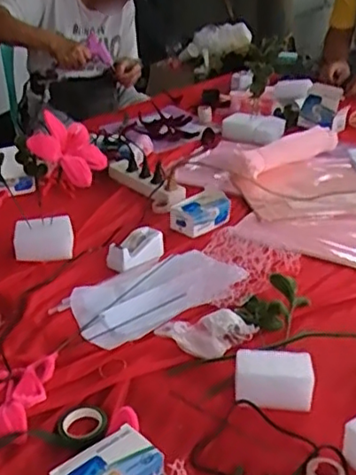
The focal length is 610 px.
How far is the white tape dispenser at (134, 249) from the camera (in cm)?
106.4
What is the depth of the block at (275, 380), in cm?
72.9
